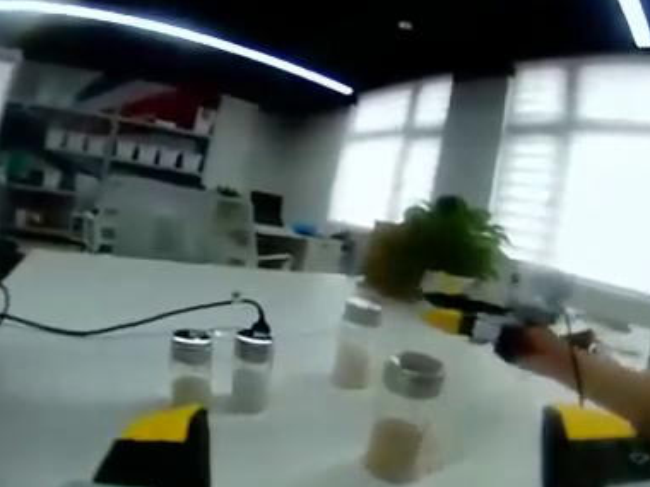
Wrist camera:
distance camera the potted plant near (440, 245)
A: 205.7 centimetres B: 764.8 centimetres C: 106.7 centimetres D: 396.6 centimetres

C: 106.7 centimetres

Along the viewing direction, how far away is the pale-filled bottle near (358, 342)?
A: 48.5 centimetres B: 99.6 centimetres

A: 48.5 centimetres

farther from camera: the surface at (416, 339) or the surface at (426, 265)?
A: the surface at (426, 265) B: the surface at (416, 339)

A: the surface at (426, 265)

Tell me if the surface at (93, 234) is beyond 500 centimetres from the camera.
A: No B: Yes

A: No

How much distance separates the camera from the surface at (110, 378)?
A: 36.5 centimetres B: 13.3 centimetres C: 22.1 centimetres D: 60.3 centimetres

A: 36.5 centimetres

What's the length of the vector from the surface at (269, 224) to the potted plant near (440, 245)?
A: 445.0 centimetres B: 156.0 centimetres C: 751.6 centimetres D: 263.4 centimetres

D: 263.4 centimetres

